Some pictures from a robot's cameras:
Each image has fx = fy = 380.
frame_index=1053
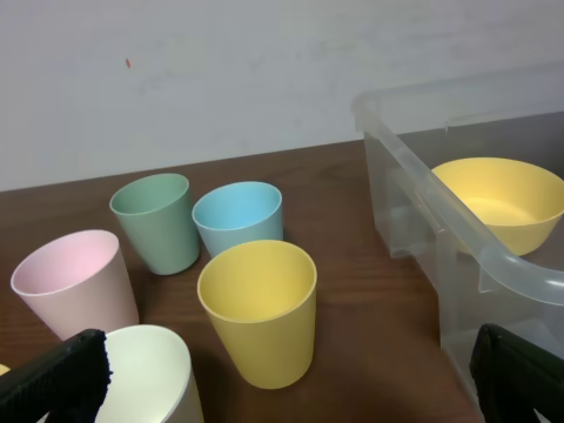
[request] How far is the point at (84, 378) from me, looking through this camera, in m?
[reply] Around 0.087 m
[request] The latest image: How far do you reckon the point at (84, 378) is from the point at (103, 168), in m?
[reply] Around 0.588 m
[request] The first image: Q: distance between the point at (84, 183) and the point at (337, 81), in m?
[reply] Around 0.430 m
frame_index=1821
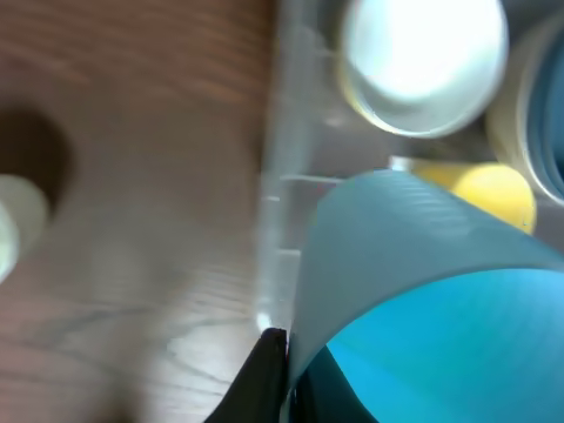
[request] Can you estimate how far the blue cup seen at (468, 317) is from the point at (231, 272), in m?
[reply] Around 0.236 m
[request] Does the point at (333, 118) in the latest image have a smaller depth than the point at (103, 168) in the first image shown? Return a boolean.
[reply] True
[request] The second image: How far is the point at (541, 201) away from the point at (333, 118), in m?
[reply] Around 0.240 m
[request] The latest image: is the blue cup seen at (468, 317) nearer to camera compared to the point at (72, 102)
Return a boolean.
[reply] True
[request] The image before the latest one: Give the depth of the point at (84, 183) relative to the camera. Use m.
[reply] Around 0.616 m
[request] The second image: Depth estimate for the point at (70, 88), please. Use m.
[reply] Around 0.287 m
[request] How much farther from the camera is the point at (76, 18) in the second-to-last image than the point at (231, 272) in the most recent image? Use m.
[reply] 0.155 m
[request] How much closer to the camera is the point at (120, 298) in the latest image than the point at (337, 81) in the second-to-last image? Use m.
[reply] 0.217 m
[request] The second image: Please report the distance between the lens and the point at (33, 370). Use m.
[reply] Around 0.327 m
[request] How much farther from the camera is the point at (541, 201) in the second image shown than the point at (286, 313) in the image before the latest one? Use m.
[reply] 0.169 m
